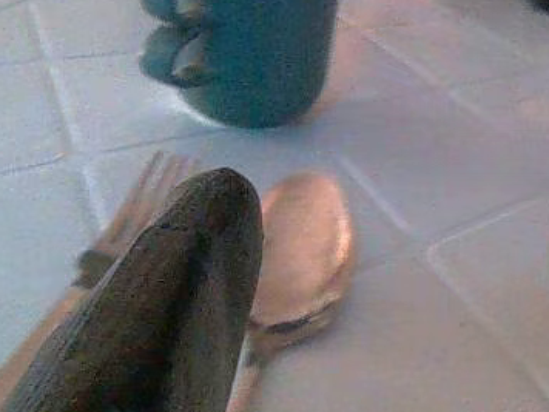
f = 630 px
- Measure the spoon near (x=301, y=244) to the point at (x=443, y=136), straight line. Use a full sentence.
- Between the spoon near (x=301, y=244) and the point at (x=443, y=136), the distance is 12.8 cm.
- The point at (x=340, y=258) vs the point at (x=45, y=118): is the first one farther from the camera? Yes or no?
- no
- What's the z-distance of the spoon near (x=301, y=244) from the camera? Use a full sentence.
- The estimated depth of the spoon near (x=301, y=244) from the camera is 20.1 cm.
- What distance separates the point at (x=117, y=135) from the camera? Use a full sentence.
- The point at (x=117, y=135) lies at roughly 26.6 cm from the camera.
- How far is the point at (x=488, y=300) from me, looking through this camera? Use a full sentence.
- From the viewpoint of this photo, the point at (x=488, y=300) is 20.1 cm away.
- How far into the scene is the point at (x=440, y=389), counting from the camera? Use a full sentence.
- The depth of the point at (x=440, y=389) is 17.0 cm.
